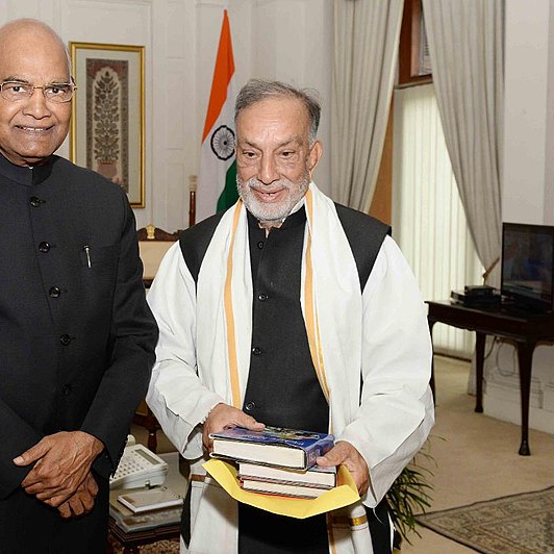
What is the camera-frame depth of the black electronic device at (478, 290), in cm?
557.4
